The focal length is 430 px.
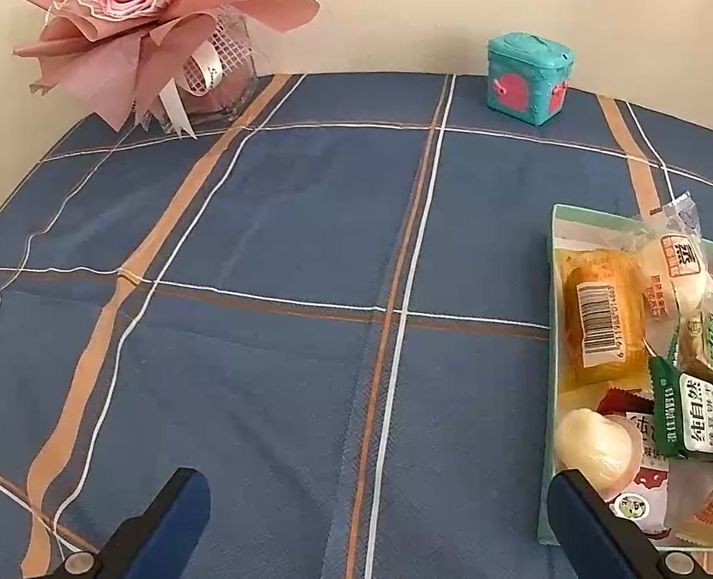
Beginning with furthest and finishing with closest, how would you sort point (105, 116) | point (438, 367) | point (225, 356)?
point (105, 116), point (225, 356), point (438, 367)

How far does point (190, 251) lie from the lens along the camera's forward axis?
344 mm

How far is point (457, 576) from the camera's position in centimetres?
17.4

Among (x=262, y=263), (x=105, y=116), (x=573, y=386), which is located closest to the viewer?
(x=573, y=386)

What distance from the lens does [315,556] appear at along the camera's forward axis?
0.19 meters

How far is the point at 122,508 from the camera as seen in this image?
21.0cm

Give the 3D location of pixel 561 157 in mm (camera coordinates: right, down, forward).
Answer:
(195, -135, 372)

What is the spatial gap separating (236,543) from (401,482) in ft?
0.32

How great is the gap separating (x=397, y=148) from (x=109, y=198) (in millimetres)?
318

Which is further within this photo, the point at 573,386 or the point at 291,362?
the point at 291,362

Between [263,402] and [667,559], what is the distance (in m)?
0.23

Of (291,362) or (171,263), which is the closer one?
(291,362)

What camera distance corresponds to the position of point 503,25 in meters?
0.44

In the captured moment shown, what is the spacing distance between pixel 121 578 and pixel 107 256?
36.6 centimetres

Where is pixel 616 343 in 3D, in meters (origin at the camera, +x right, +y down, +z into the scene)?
(0.138, 0.025, 0.197)

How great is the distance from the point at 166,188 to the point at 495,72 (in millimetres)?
364

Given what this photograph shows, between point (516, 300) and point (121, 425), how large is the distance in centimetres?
28.0

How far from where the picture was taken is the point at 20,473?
0.747 ft

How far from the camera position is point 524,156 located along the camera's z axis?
374 millimetres

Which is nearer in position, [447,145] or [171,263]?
[171,263]

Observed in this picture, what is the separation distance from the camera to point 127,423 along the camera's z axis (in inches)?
9.77

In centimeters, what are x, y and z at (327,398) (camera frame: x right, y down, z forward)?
(-1.7, 6.4, 24.7)

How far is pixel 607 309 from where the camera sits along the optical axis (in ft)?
0.68
